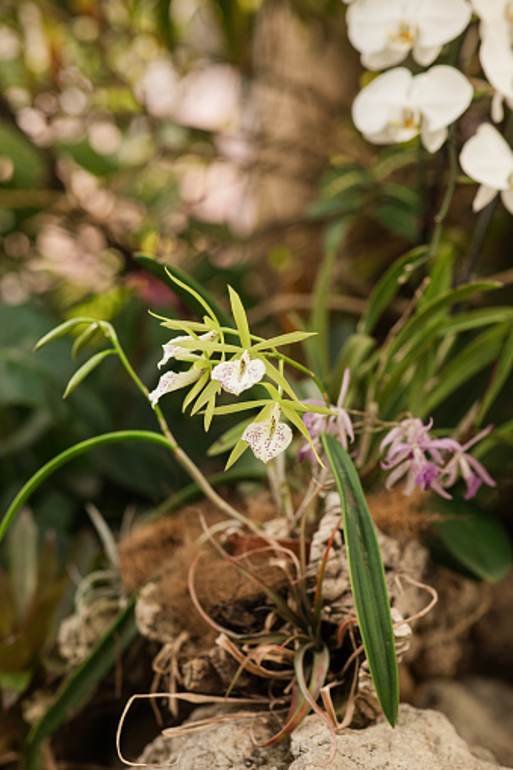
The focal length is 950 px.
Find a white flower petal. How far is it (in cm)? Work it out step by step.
Position in the image: (380, 100)
Edge pixels: (359, 129), (406, 70)
Size in the image = sqrt((406 - 359)^2 + (129 - 70)^2) = 75 px
Physical size ≈ 5.9 cm
Distance from the camera = focal length * physical size / size in the image = 950 * 5.9 / 75 = 74.7 cm
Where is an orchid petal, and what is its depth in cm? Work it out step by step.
Position in the image: (441, 96)
Edge pixels: (432, 130), (450, 67)
Size in the image = sqrt((450 - 432)^2 + (130 - 67)^2) = 66 px
Physical size ≈ 5.0 cm
Distance from the camera = focal length * physical size / size in the image = 950 * 5.0 / 66 = 72.0 cm
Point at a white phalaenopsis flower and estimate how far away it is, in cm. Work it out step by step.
Position in the image: (412, 105)
Edge pixels: (353, 118), (472, 91)
Size in the image = sqrt((472 - 353)^2 + (118 - 91)^2) = 122 px
Physical size ≈ 9.5 cm
Distance from the camera = focal length * physical size / size in the image = 950 * 9.5 / 122 = 74.0 cm
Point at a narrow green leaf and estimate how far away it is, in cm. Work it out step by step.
Position in the image: (366, 578)
Edge pixels: (333, 436), (394, 723)
Size in the image = sqrt((394 - 333)^2 + (723 - 436)^2) = 293 px
Physical size ≈ 19.3 cm
Distance from the camera = focal length * physical size / size in the image = 950 * 19.3 / 293 = 62.6 cm
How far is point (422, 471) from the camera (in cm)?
66.1
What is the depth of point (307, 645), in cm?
68.7
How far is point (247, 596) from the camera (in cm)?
72.5
